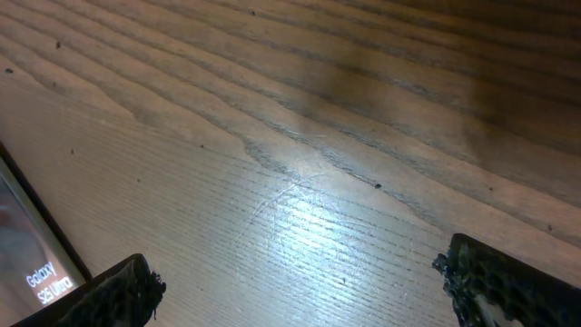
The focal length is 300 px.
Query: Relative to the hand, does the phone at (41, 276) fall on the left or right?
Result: I'd say left.
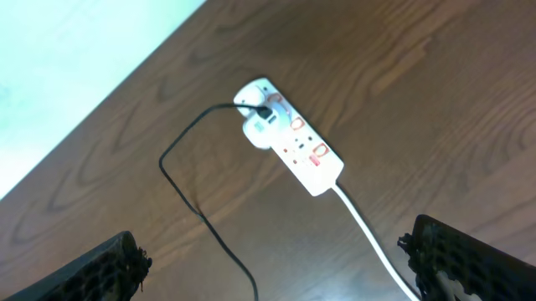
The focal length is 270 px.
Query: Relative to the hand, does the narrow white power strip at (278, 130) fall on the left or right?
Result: I'd say right.
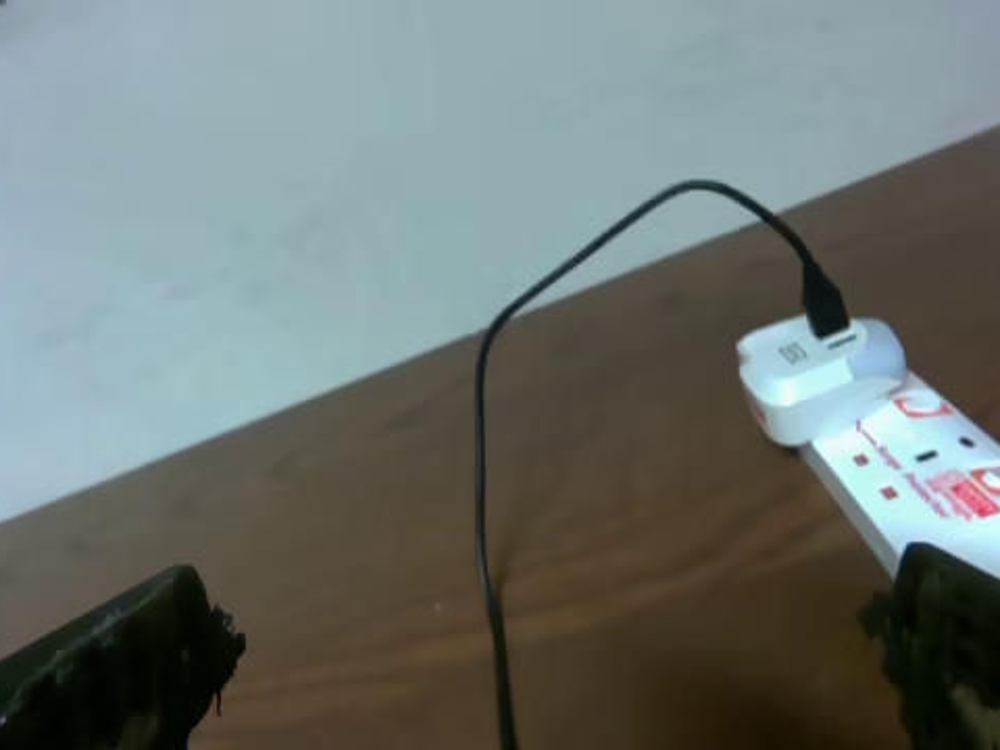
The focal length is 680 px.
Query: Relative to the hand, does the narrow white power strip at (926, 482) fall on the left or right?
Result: I'd say right.
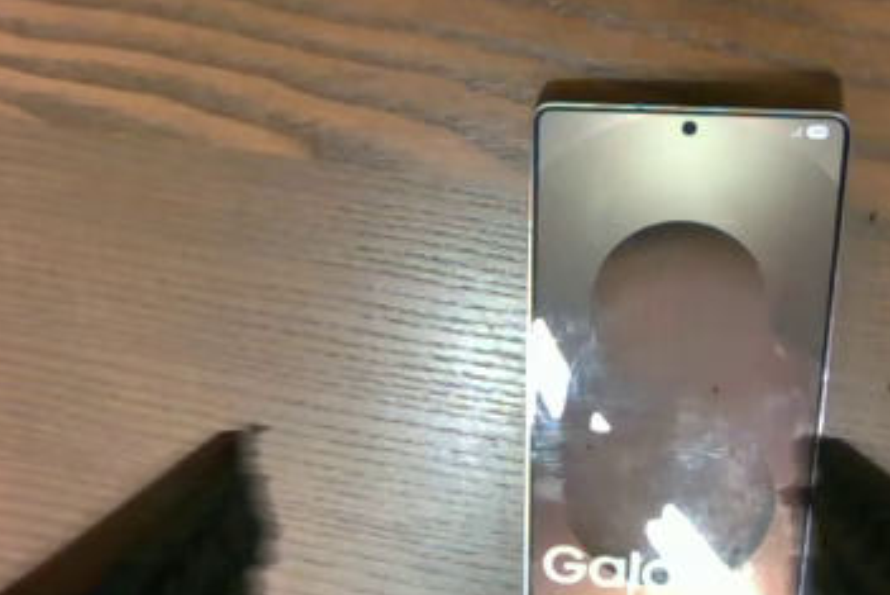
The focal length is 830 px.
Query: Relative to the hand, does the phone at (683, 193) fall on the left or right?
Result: I'd say right.
